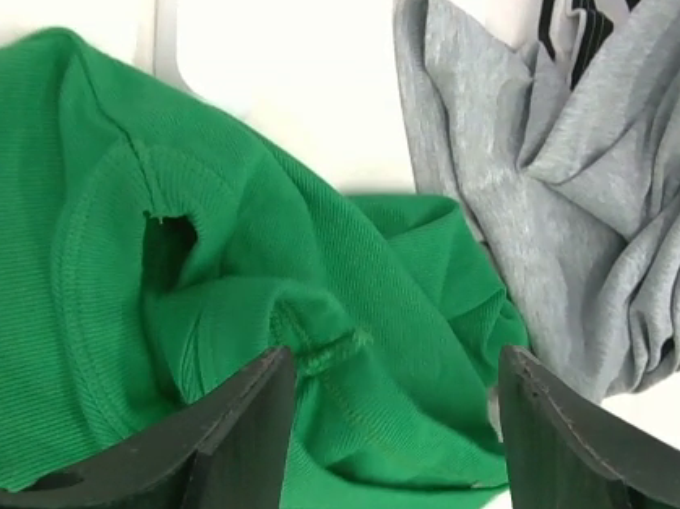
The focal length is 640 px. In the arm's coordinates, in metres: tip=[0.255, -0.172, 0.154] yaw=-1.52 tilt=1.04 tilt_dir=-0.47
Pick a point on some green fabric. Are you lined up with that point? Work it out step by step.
Green fabric: pixel (47, 308)
Going straight down, the gripper lands at: (256, 337)
Gap right in the picture ≈ -0.053 m
Gap up in the picture ≈ 0.010 m
Picture right, in the arm's axes = (cos(yaw), sin(yaw)) = (cos(-1.52), sin(-1.52)) = (0.051, -0.999)
Picture up, in the arm's axes = (-sin(yaw), cos(yaw)) = (0.999, 0.051)
Move = gap right × picture right + gap up × picture up = -0.053 × (0.051, -0.999) + 0.010 × (0.999, 0.051) = (0.007, 0.053) m
Target = tip + move = (0.255, -0.172) + (0.007, 0.053) = (0.262, -0.119) m
Length of the move = √(0.007² + 0.053²) = 0.053 m
Lined up (within 0.02 m)? 0.053 ≥ 0.02, so no
